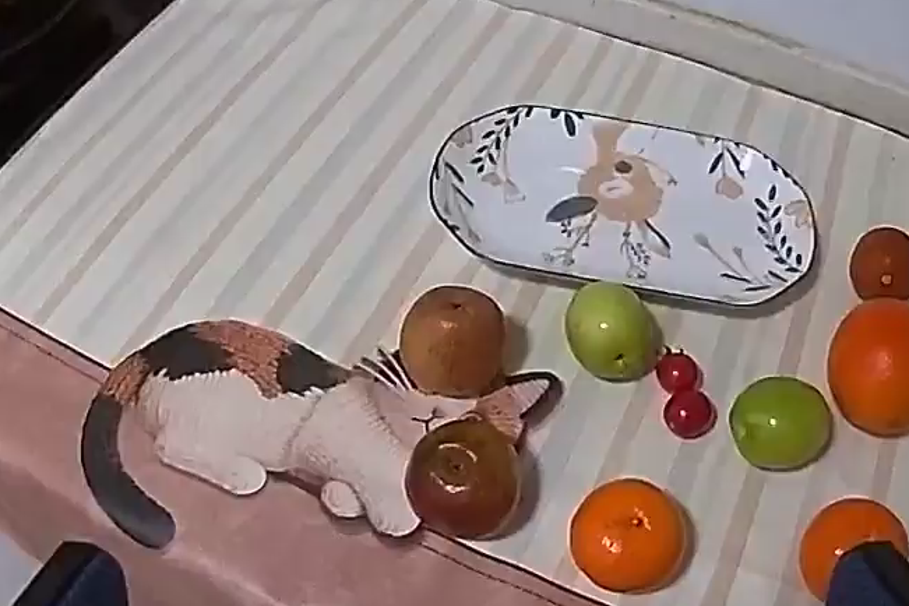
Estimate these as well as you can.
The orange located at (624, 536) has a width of 2.5 inches.
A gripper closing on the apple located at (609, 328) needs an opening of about 2.6 inches.
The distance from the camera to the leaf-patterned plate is 24.6 inches.
